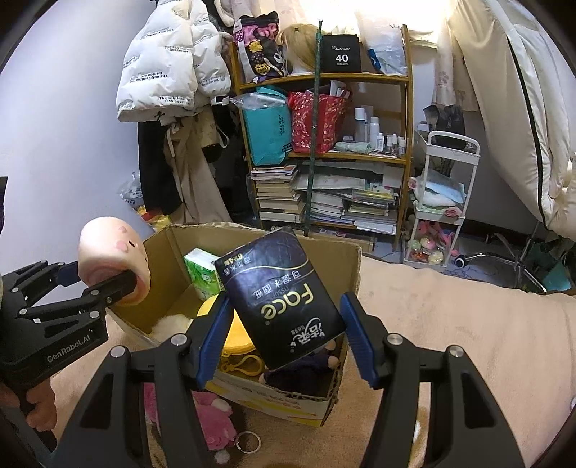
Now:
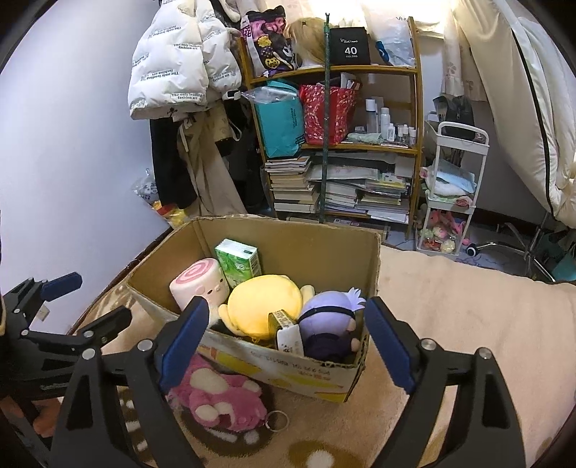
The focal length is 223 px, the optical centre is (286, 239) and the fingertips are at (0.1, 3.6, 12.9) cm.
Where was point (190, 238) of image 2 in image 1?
[163, 245]
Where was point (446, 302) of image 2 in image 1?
[434, 317]
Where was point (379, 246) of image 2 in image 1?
[360, 258]
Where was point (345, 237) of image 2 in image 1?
[325, 248]
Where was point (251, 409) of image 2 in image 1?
[220, 429]
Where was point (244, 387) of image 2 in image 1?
[214, 406]
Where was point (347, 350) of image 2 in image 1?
[324, 364]
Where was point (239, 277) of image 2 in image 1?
[206, 289]
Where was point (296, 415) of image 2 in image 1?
[269, 437]
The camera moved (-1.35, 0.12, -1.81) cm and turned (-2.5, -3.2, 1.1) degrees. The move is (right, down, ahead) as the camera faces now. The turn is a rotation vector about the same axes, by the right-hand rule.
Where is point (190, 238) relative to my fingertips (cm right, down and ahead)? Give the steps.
In image 1: (163, 245)
Lens distortion: too large to triangulate
Estimated depth ≈ 28.5 cm
Right of the camera ≈ -13.1 cm
Down from the camera ≈ -0.1 cm
From the fingertips = (right, down, depth) - fingertips = (-13.1, -0.1, 28.5) - (0.1, 3.6, 12.9) = (-13.2, -3.7, 15.6) cm
If I closed now, would that point be between the fingertips? no
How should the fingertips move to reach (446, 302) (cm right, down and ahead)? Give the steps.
In image 1: (434, 317)
Lens distortion: too large to triangulate
Estimated depth ≈ 23.6 cm
Right of the camera ≈ 21.7 cm
Down from the camera ≈ 8.7 cm
From the fingertips = (right, down, depth) - fingertips = (21.7, 8.7, 23.6) - (0.1, 3.6, 12.9) = (21.6, 5.1, 10.7) cm
If I closed now, would that point be between the fingertips? no
